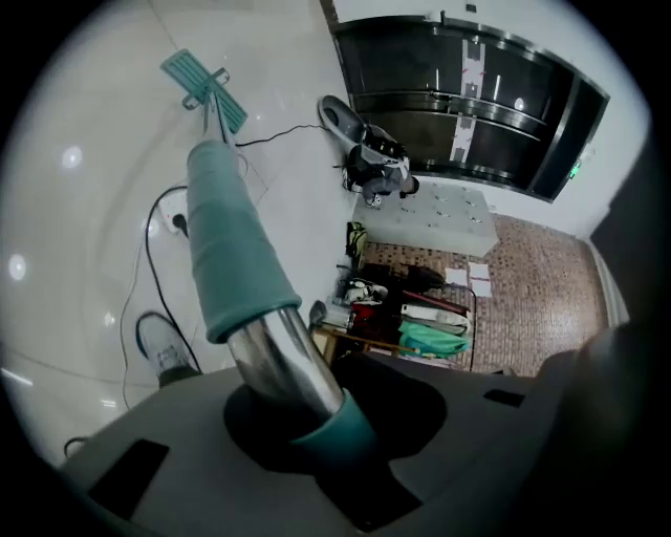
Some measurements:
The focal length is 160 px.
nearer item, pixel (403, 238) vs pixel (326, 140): Pixel (326, 140).
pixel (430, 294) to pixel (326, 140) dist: 1.79 meters.
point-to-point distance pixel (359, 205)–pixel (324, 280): 1.21 meters.
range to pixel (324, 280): 1.32 meters.
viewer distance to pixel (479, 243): 1.53 meters.
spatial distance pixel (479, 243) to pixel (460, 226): 0.34 meters.
